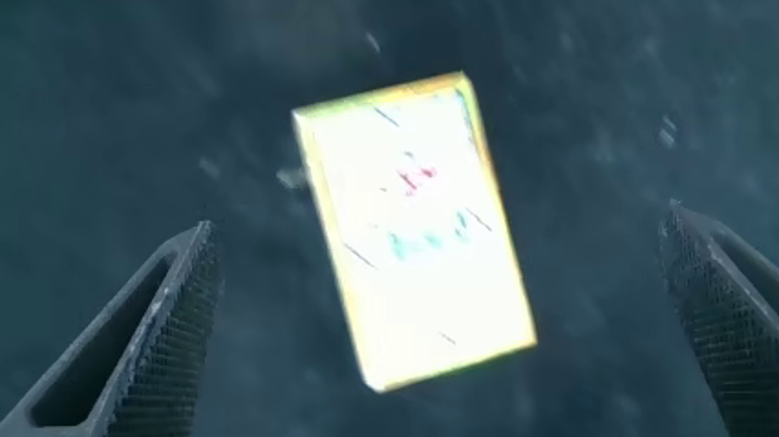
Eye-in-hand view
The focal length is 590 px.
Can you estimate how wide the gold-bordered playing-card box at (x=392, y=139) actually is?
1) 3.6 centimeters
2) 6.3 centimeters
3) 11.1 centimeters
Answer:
2) 6.3 centimeters
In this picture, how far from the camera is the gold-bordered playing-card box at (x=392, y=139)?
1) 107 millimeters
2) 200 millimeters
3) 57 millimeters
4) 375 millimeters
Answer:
2) 200 millimeters
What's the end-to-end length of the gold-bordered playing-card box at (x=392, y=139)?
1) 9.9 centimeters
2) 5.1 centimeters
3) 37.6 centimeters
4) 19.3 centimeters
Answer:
1) 9.9 centimeters
